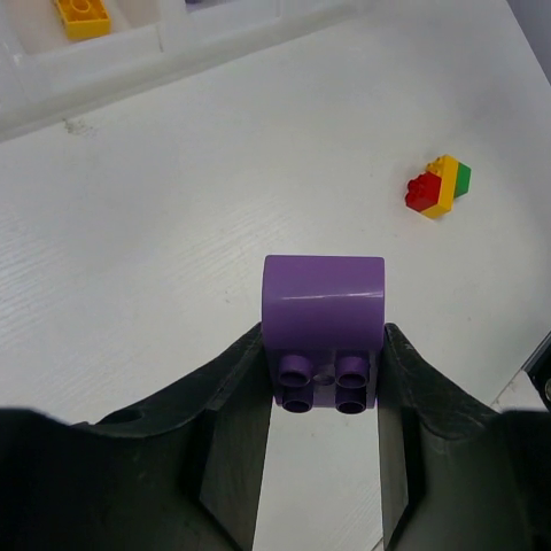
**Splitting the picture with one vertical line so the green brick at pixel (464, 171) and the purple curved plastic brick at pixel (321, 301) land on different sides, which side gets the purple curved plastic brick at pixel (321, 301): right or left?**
Left.

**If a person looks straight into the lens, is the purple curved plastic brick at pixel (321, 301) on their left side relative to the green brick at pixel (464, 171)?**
No.

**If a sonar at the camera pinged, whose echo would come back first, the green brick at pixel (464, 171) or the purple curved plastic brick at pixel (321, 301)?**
The purple curved plastic brick.

